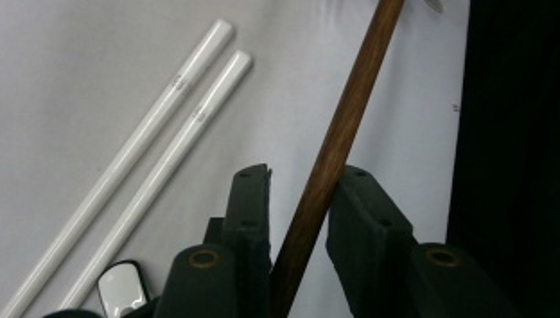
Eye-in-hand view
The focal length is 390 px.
- the surface at (460, 70) or the brown stick located at (336, 142) farther away: surface at (460, 70)
- the surface at (492, 6)-the surface at (26, 159) closer to camera: surface at (26, 159)
- the brown stick located at (336, 142) to the white chopsticks located at (139, 139) straight line (meters): 0.09
- the surface at (354, 176) or the white chopsticks located at (139, 139) in front: surface at (354, 176)
